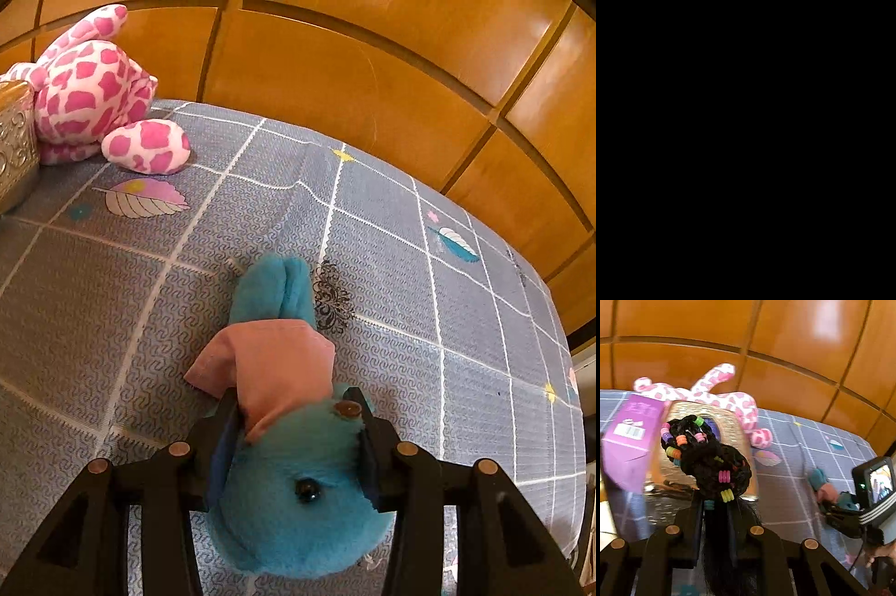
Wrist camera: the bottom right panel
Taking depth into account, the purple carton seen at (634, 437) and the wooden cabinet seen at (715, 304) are thirty-nine centimetres apart.
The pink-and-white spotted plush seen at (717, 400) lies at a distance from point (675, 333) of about twenty-seven centimetres.
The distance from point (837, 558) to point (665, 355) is sixty-one centimetres.
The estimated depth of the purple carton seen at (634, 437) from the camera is seventeen centimetres.
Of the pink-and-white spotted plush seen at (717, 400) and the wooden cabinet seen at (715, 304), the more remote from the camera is the wooden cabinet.
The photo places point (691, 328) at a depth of thirty-seven centimetres.
